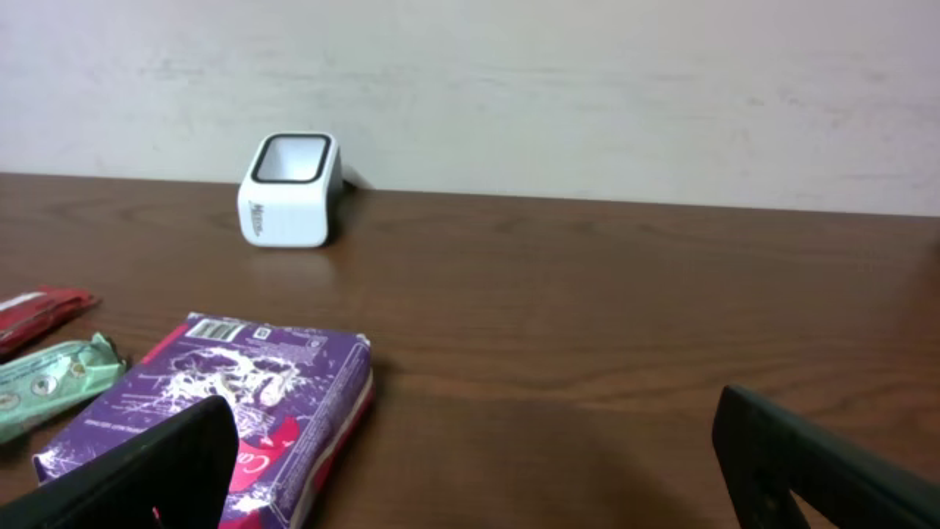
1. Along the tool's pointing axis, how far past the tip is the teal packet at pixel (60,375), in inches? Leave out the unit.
6.4
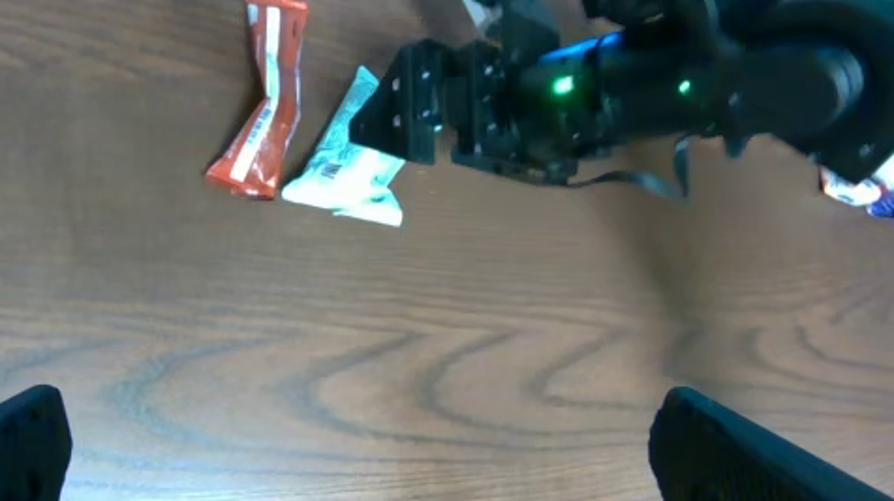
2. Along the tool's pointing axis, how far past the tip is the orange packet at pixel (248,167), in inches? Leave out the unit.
12.9
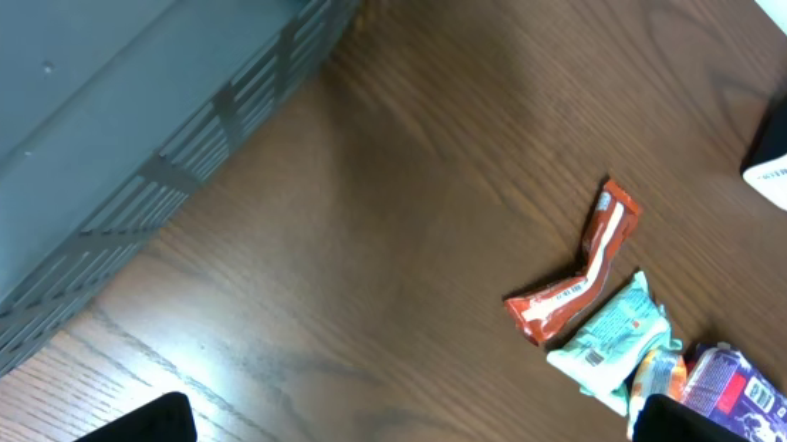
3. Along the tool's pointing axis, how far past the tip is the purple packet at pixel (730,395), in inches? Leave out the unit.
9.5
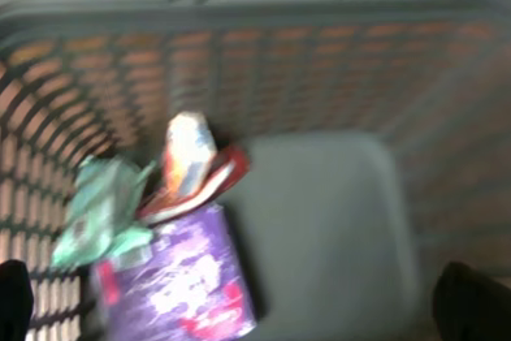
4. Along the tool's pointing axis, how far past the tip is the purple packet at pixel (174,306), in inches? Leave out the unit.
7.9
